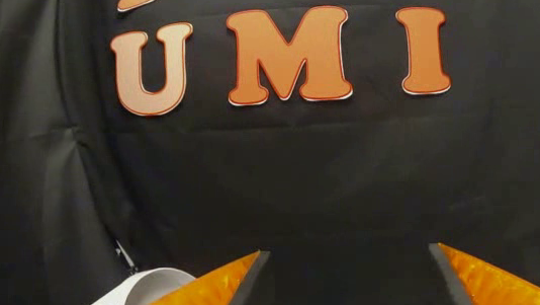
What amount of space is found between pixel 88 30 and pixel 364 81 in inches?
42.00

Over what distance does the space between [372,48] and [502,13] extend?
0.575 metres

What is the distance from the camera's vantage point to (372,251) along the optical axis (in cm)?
103.6

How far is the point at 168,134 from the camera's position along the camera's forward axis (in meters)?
1.078

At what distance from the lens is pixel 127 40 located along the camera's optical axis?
3.467 ft

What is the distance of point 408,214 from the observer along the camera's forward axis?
100.7cm

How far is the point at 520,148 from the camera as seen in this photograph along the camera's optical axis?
94.5cm

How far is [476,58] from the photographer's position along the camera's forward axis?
946 millimetres

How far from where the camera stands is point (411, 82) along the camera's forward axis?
978mm

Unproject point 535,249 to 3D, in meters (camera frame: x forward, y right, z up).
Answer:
(0.948, 1.004, -0.488)

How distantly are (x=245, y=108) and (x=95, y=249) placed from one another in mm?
788

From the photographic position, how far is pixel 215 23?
3.319 feet

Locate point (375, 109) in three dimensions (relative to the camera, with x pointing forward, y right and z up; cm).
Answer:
(99.3, 32.9, 15.2)

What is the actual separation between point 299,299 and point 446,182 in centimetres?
71.0

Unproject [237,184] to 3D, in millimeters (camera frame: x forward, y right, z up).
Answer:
(1070, -109, -120)

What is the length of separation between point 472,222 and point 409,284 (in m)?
0.344

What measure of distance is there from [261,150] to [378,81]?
0.448 meters

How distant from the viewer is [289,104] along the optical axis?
101.4 centimetres
